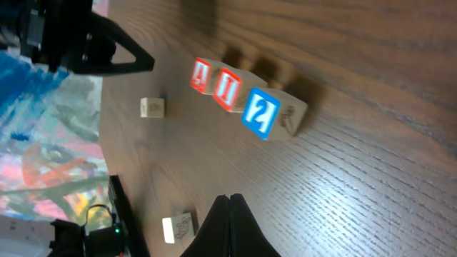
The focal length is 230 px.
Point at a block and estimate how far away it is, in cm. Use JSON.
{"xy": [275, 111], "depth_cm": 15.2}
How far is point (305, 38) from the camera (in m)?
0.167
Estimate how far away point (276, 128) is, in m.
0.159
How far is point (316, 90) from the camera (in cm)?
16.1
